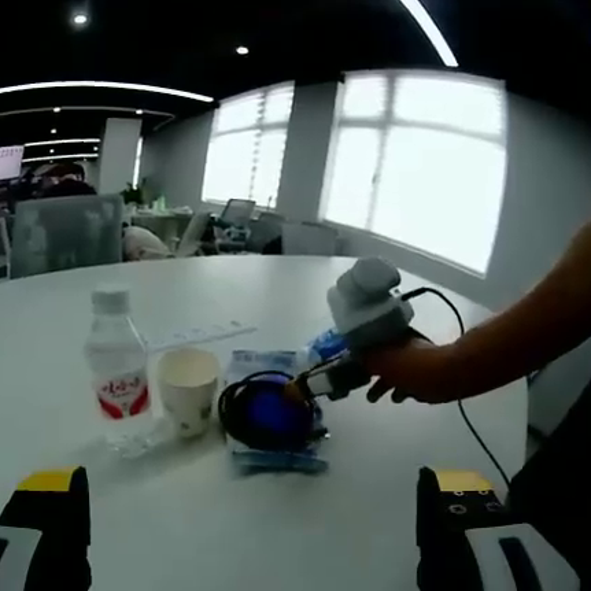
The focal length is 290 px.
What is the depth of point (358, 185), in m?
2.548
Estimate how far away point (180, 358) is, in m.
0.315
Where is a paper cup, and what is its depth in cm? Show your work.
Location: (188, 369)
Edges: (189, 348), (189, 436)
Apparent size = 436 − 348 = 88 px
Actual size ≈ 10.1 cm
Depth = focal length × actual size ÷ apparent size = 290 × 10.1 ÷ 88 = 33.3 cm
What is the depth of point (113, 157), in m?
4.103
